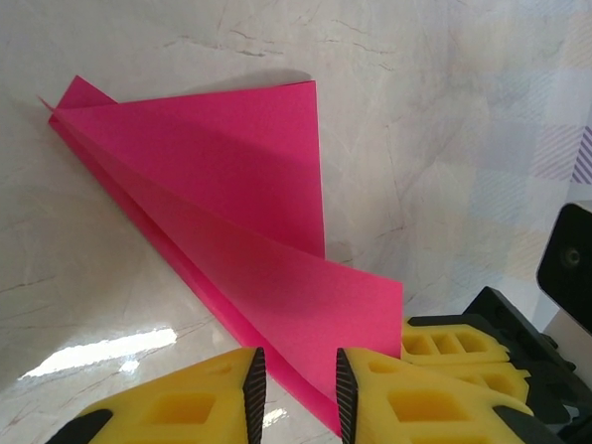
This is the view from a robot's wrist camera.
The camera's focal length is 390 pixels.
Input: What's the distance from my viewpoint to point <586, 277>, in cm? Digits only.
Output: 14.3
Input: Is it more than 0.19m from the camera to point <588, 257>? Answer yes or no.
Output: No
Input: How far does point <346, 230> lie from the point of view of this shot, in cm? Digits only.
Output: 16.9
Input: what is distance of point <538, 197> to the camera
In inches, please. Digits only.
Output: 16.7
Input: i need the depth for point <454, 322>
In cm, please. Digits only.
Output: 16.2
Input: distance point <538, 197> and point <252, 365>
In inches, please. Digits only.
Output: 17.6
